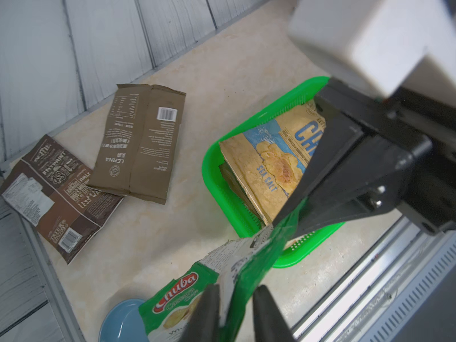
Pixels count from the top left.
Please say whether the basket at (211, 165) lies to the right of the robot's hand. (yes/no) no
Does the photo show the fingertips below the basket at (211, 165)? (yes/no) Yes.
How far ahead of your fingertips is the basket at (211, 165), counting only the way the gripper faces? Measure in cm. 30.0 centimeters ahead.
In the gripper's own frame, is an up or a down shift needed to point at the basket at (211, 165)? The gripper should go down.
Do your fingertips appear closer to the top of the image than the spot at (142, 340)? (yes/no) Yes.
